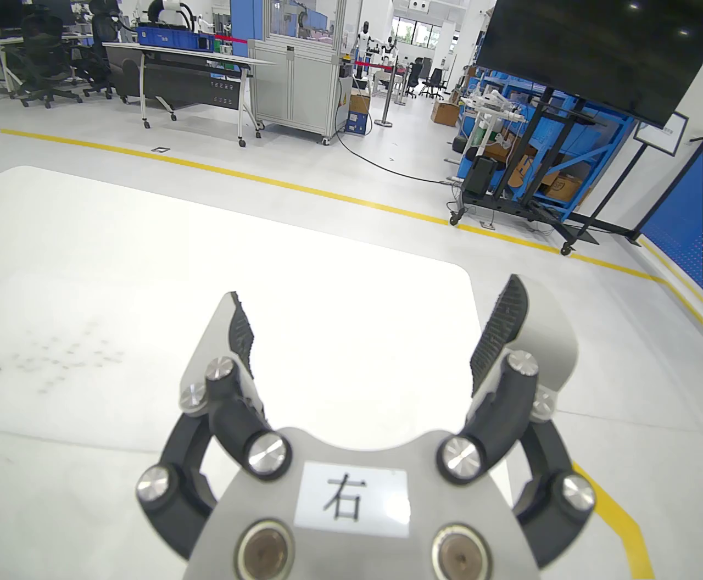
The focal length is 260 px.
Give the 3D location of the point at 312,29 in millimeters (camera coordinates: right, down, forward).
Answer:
(-385, -2512, 2583)

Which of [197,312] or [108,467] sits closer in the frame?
[108,467]

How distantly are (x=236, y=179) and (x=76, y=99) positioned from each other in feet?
10.114

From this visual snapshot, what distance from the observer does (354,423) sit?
0.888ft

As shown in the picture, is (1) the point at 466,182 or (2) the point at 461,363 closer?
(2) the point at 461,363

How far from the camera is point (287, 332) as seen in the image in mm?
334

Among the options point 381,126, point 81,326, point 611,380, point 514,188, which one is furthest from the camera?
point 381,126

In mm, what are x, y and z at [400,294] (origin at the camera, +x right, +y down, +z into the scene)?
(80, 31, 416)

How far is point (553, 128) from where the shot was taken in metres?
1.994

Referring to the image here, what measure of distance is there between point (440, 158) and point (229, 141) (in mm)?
2420

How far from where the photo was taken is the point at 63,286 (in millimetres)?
322

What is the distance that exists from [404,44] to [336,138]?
434.4cm

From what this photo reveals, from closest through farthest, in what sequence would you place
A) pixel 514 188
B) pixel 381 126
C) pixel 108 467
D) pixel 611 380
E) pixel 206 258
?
pixel 108 467 < pixel 206 258 < pixel 611 380 < pixel 514 188 < pixel 381 126

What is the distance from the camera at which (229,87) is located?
2.426 m

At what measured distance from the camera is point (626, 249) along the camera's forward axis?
2.258m

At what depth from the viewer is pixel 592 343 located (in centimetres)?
132.4

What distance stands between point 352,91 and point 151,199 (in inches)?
143.21

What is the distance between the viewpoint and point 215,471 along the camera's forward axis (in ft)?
0.719

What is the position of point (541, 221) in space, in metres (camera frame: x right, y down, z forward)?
(1.577, -0.437, 2.115)

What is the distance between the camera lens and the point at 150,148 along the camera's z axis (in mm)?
2183

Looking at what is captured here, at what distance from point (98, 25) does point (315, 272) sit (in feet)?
15.070

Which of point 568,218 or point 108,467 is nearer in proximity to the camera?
point 108,467

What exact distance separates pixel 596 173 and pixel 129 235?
10.365 feet
